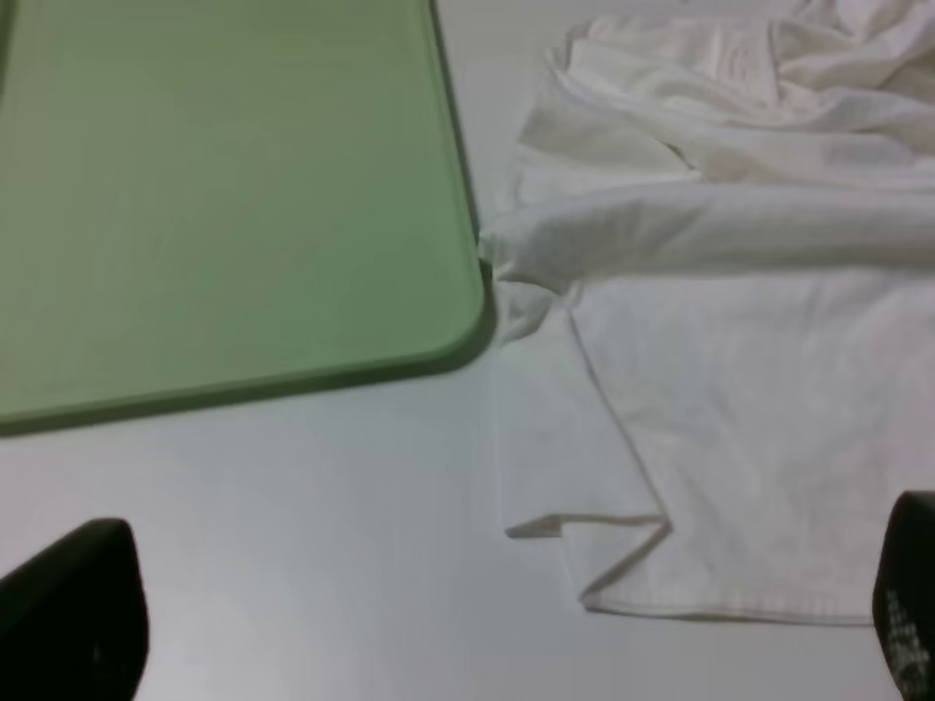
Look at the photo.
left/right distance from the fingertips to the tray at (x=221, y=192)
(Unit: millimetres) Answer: 133 millimetres left
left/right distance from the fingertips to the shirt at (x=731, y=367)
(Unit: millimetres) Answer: 117 millimetres right
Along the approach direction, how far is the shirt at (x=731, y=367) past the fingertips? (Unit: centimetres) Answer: 27.6 centimetres
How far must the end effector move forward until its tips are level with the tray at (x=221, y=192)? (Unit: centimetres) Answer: 35.6 centimetres
